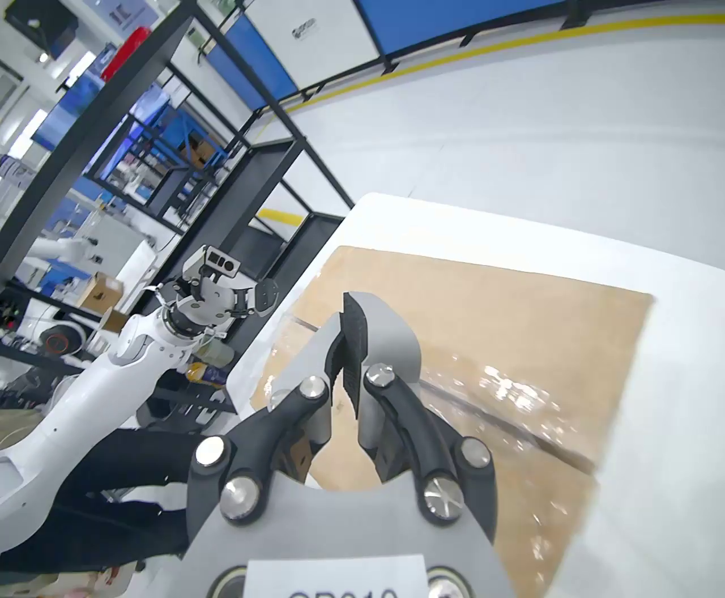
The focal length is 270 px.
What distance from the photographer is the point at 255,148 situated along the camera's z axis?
2.881ft

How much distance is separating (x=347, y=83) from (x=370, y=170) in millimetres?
1634

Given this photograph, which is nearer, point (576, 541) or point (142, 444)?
point (576, 541)

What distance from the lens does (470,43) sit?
6.115 feet

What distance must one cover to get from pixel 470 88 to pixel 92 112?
1.95m

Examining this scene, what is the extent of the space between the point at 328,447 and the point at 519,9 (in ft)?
8.10

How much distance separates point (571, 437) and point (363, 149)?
83.46 inches

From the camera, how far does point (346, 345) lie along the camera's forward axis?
0.11 meters

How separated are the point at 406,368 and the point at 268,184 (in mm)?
705

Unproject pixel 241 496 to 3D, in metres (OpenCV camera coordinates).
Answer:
(-0.022, 0.040, 0.054)

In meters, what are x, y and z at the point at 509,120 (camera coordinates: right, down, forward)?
(0.809, -0.887, 1.336)

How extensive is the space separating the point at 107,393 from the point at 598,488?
0.61m

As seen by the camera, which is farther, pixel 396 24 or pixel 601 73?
pixel 396 24

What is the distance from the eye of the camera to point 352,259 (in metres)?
0.35

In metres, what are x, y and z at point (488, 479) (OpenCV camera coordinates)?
(0.031, 0.042, 0.061)

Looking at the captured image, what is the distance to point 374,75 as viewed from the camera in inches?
96.98

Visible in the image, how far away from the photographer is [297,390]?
8.0 centimetres

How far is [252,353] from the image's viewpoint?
2.129ft

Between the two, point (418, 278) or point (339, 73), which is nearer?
point (418, 278)

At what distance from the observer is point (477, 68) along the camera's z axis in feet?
5.57

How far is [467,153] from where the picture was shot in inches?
54.83

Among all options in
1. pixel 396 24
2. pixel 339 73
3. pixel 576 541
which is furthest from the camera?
pixel 339 73

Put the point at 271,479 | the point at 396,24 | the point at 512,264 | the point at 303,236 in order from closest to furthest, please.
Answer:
the point at 271,479 < the point at 512,264 < the point at 303,236 < the point at 396,24
